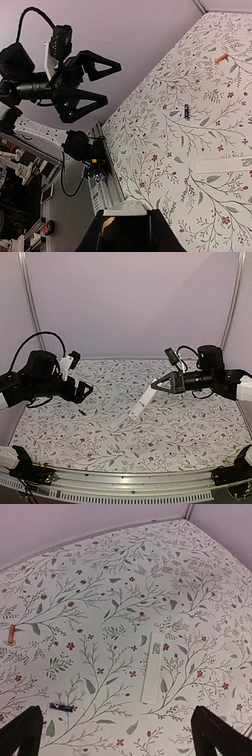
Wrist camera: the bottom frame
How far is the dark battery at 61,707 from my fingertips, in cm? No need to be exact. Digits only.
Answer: 24
